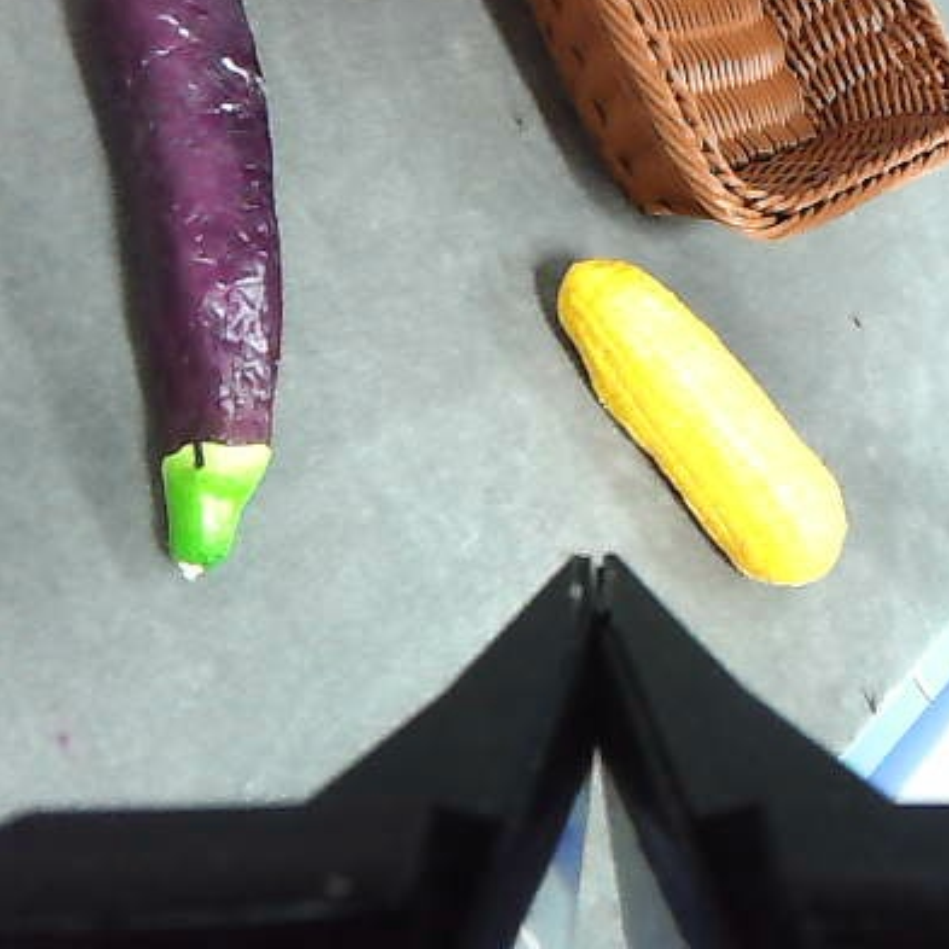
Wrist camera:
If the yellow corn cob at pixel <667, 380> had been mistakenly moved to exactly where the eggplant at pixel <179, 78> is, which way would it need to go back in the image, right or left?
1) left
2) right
2
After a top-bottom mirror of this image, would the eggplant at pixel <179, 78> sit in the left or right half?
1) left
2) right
1
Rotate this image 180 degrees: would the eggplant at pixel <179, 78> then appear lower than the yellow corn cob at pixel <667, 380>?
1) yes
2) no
1
